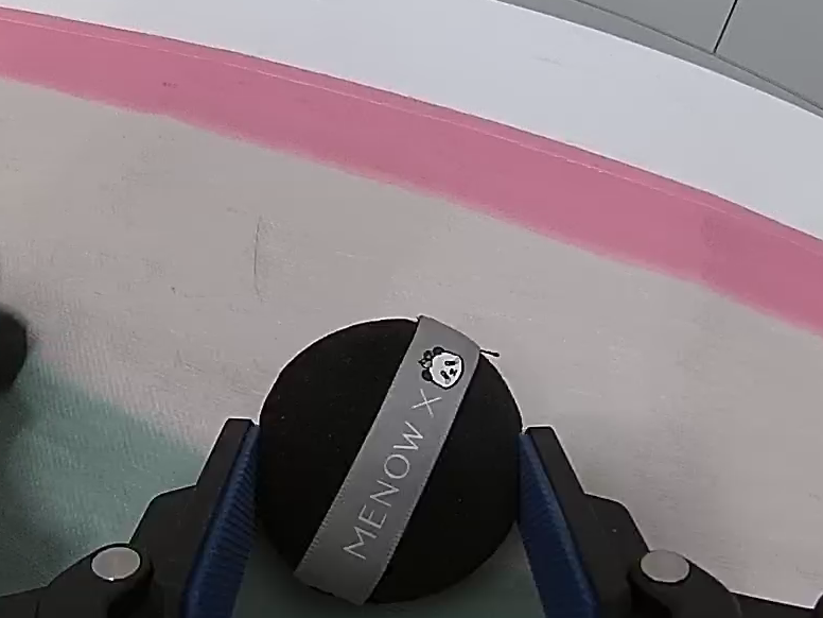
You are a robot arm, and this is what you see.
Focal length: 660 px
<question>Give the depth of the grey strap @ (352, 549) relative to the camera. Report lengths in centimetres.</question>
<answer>10 cm from the camera.</answer>
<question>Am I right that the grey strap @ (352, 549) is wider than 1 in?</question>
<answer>No.</answer>
